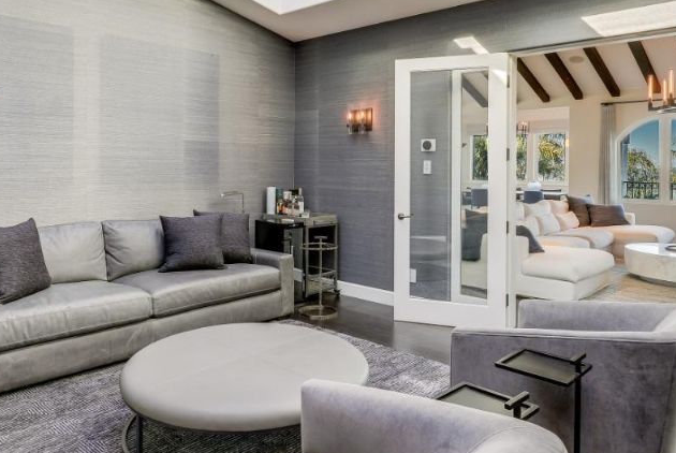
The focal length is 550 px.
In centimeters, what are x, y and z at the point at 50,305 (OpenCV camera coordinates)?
(-178, 48, 335)

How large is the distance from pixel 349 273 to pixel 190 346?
3.01 metres

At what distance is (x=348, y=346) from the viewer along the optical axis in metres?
2.97

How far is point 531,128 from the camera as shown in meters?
10.7

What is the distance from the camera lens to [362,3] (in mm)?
4747

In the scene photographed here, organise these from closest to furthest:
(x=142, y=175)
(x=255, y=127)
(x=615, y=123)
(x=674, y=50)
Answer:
(x=142, y=175)
(x=255, y=127)
(x=674, y=50)
(x=615, y=123)

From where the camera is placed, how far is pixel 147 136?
186 inches

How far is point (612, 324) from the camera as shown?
251 centimetres

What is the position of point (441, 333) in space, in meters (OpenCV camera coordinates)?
(0.82, 0.84, 4.63)

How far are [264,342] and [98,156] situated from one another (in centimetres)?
247

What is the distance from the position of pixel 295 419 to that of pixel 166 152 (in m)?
3.30

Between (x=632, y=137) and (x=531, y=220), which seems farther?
(x=632, y=137)

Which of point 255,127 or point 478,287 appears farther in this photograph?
point 255,127

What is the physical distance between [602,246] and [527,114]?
3.57 meters

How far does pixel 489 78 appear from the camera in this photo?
4544 millimetres

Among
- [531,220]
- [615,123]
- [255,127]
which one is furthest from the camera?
[615,123]

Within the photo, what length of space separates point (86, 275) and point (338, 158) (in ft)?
9.04

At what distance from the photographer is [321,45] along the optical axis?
578 cm

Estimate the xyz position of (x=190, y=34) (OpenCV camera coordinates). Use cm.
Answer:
(-140, -181, 493)

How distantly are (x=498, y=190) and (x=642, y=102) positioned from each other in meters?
6.22

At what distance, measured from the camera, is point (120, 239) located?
431cm

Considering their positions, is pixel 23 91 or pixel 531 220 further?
pixel 531 220

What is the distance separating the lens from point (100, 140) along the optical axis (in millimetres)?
4398
